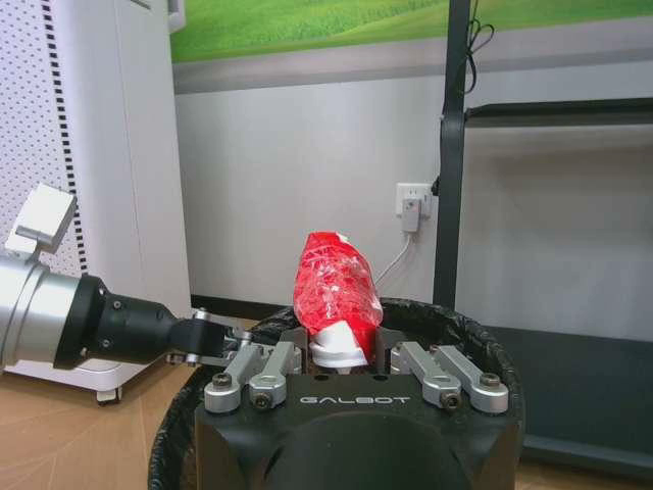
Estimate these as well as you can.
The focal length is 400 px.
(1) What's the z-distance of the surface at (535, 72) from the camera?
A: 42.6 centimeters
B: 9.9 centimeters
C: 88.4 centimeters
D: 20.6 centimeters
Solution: C
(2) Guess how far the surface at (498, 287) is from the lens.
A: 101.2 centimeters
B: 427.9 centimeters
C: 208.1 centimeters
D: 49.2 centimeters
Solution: A
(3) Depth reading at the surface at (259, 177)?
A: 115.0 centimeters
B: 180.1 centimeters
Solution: A
